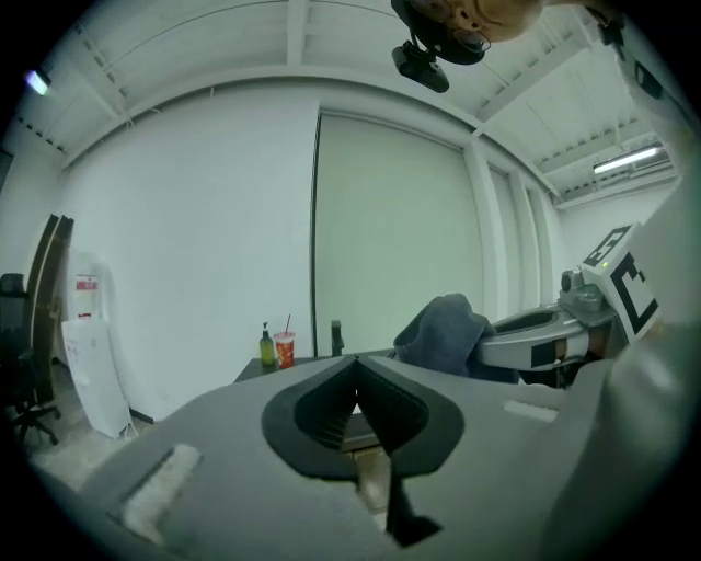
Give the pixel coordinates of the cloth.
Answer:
(444, 332)

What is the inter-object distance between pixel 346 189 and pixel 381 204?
0.264 m

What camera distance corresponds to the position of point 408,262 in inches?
44.20

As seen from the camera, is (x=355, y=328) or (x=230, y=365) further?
(x=355, y=328)

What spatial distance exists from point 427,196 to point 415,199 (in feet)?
0.435

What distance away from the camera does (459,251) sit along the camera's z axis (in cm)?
122.7

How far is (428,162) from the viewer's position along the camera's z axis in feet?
3.915

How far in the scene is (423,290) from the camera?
114.5 centimetres

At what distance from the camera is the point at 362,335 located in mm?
1050

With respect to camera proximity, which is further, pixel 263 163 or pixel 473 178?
pixel 473 178

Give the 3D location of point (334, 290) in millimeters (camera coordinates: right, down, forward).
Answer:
(-92, 103, 1022)

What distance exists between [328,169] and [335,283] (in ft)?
2.574

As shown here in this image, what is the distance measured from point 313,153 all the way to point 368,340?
48.71 inches

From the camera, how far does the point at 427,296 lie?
115.1 centimetres

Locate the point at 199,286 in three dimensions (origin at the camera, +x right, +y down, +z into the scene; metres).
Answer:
(-0.770, 0.062, 0.676)

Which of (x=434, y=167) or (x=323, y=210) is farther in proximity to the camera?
(x=434, y=167)

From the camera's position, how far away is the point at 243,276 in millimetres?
738

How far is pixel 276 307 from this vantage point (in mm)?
773
